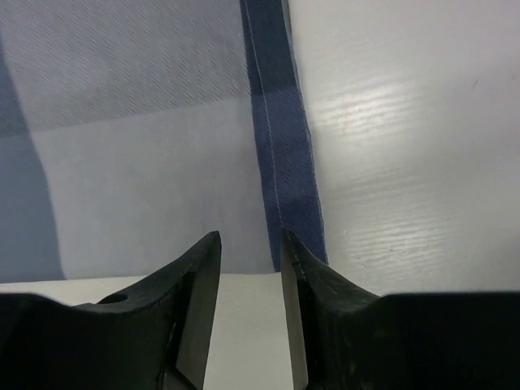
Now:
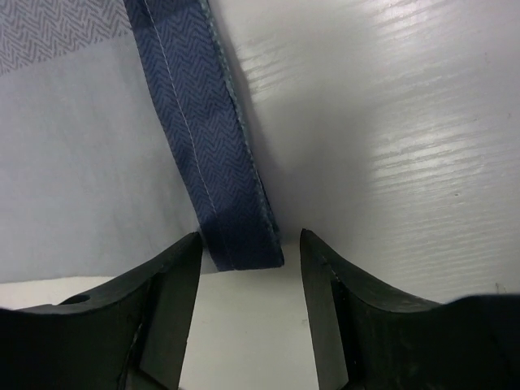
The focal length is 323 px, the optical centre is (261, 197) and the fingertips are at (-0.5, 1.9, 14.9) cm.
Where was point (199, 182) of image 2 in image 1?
[274, 198]
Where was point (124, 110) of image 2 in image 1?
[233, 143]
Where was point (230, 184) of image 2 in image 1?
[297, 196]
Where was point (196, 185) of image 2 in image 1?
[271, 201]
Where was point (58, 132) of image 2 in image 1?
[177, 152]
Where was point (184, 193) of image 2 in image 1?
[261, 204]
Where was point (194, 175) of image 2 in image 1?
[271, 193]
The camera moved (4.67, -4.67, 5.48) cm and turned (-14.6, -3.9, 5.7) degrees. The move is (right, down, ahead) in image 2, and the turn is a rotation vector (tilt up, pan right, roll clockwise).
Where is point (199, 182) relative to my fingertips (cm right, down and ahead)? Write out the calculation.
In image 1: (274, 198)
Lens distortion: small
Corrected for the turn = (274, 198) rotated by (14.6, 3.9, -5.7) degrees = (293, 111)
Parallax in x = 293 - 199 = 94 px
Pixels from centre = 293 - 261 = 32 px
Depth = (focal length · move right - pixels from centre · move ahead) / parallax = (323 · 4.67 - 32 · 5.48) / 94 = (1508.41 - 175.36) / 94 = 1333.05 / 94 = 14.2 cm
Right of the camera = (x - centre x) · depth / focal length = (199 - 261) · 14.2 / 323 = -2.7 cm
Down from the camera = (y - centre y) · depth / focal length = (182 - 197) · 14.2 / 323 = -0.7 cm
From the fingertips = (right, down, depth) - fingertips = (-2.7, -0.7, 14.2) - (-0.5, 1.9, 14.9) = (-2.2, -2.6, -0.7) cm
Between the fingers? no
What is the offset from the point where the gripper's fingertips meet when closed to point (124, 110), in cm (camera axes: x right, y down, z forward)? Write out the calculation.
In image 1: (233, 143)
Lens distortion: small
Corrected for the turn = (233, 143) rotated by (14.6, 3.9, -5.7) degrees = (244, 55)
Parallax in x = 244 - 124 = 120 px
Pixels from centre = 244 - 261 = -17 px
Depth = (focal length · move right - pixels from centre · move ahead) / parallax = (323 · 4.67 - (-17) · 5.48) / 120 = (1508.41 - (-93.16)) / 120 = 1601.57 / 120 = 13.3 cm
Right of the camera = (x - centre x) · depth / focal length = (124 - 261) · 13.3 / 323 = -5.6 cm
Down from the camera = (y - centre y) · depth / focal length = (110 - 197) · 13.3 / 323 = -3.6 cm
From the fingertips = (right, down, depth) - fingertips = (-5.6, -3.6, 13.3) - (-0.5, 1.9, 14.9) = (-5.1, -5.5, -1.6) cm
Between the fingers? no
